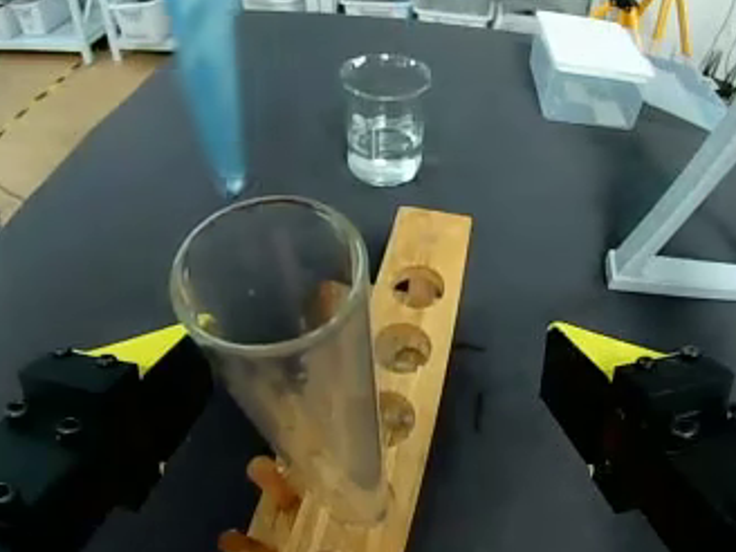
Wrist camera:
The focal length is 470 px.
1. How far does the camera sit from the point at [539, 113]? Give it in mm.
421 mm
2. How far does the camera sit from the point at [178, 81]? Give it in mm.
463 mm
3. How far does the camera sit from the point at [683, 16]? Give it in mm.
1363 mm
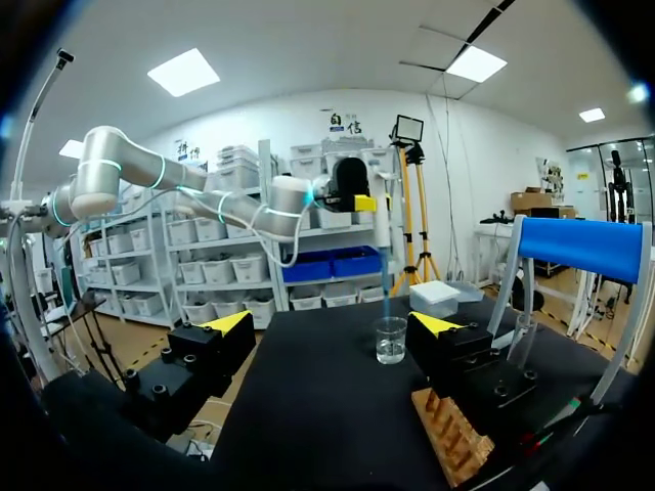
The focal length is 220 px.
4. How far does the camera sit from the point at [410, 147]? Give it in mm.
1853 mm
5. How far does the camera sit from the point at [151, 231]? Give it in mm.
1697 mm
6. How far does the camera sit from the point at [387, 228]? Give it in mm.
341 mm
